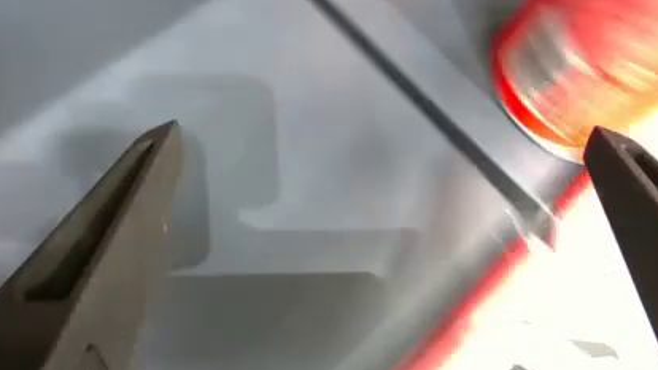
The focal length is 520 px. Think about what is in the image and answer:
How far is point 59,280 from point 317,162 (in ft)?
0.36

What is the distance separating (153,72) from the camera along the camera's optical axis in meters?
0.19

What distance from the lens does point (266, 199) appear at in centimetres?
17.8

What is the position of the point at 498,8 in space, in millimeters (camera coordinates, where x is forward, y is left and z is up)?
(212, -70, 73)

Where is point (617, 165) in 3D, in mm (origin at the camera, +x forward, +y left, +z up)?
(110, -62, 4)

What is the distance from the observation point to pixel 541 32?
169mm

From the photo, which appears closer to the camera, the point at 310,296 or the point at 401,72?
the point at 310,296

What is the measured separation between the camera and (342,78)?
0.641 feet

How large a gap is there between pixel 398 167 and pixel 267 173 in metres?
0.05

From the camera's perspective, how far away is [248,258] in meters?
0.17

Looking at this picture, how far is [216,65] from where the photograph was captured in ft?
0.63

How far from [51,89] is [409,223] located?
0.429 ft

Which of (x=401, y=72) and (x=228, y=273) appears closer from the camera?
(x=228, y=273)

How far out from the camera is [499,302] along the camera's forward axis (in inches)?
7.07

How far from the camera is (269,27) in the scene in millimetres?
198

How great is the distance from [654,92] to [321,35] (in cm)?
11.5

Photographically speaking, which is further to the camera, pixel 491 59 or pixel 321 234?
pixel 491 59

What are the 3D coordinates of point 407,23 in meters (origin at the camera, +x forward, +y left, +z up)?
(0.205, -0.031, 0.064)

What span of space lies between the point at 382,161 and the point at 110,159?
0.09 meters

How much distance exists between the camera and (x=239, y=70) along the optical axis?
19.2 cm

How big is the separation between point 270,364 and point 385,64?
0.11m
